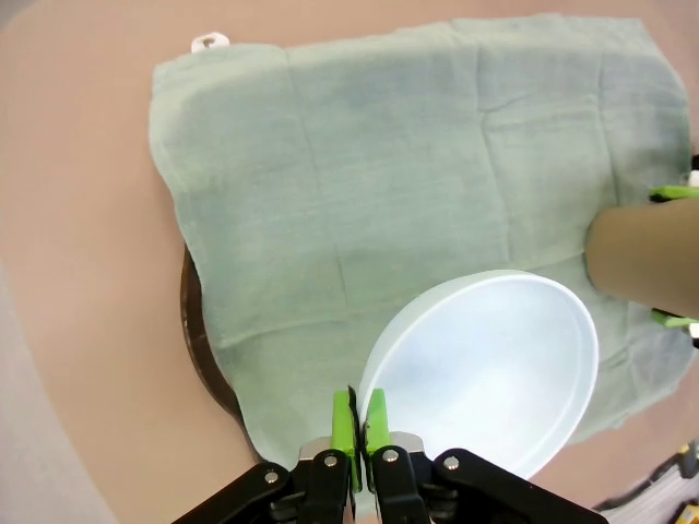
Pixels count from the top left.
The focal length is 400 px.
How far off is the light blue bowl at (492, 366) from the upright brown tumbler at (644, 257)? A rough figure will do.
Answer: Roughly 5 inches
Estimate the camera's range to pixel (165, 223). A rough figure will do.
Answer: Roughly 9 inches
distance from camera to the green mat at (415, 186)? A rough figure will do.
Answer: Roughly 9 inches
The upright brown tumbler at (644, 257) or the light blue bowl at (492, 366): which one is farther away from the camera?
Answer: The upright brown tumbler
